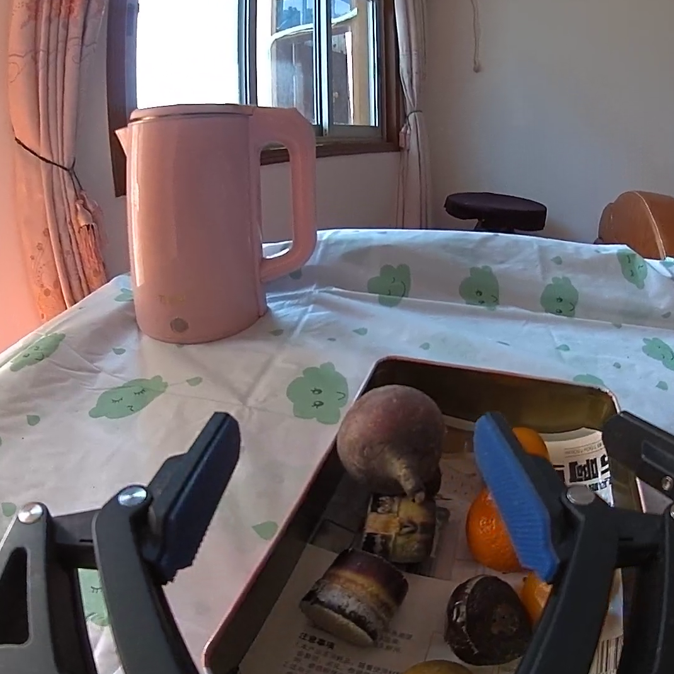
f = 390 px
With the gripper opened to 0.02 m, will the large brown fruit at pixel 389,442 fit between the fingers?
=> nope
Along the viewing direction, how far away is the pink kettle? In metres, please.
=> approx. 0.319 m
What's the camera depth reading for the large brown fruit at pixel 389,442? In metres, please.
=> approx. 0.146 m
Report the depth value at the stool. In metres, please.
=> approx. 1.901 m
